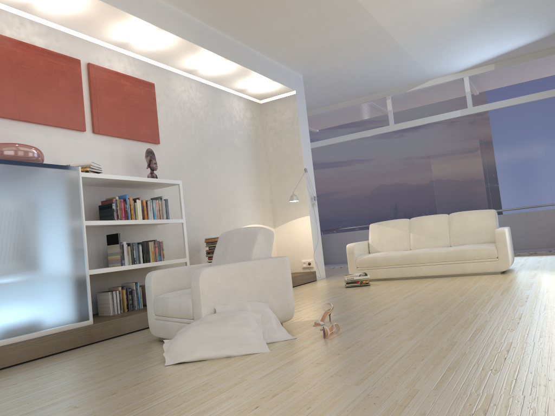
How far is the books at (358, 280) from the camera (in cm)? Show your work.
Endpoints: (345, 281), (369, 280)
True span ≈ 33.3 cm
Apparent span = √((369 - 345)² + (281 - 280)²) = 24 px
Focal length ≈ 480 px
Distance = focal length × true span / apparent span = 480 × 33.3 / 24 = 666.0 cm
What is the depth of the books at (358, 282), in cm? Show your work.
Endpoints: (345, 283), (369, 281)
True span ≈ 32.2 cm
Apparent span = √((369 - 345)² + (283 - 281)²) = 24 px
Distance = focal length × true span / apparent span = 480 × 32.2 / 24 = 644.0 cm
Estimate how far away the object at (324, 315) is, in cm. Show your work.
Endpoints: (330, 303), (319, 326)
True span ≈ 21.2 cm
Apparent span = √((330 - 319)² + (326 - 303)²) = 25 px
Distance = focal length × true span / apparent span = 480 × 21.2 / 25 = 407.0 cm
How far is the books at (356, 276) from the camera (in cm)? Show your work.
Endpoints: (344, 278), (368, 275)
True span ≈ 32.6 cm
Apparent span = √((368 - 344)² + (278 - 275)²) = 24 px
Distance = focal length × true span / apparent span = 480 × 32.6 / 24 = 652.0 cm
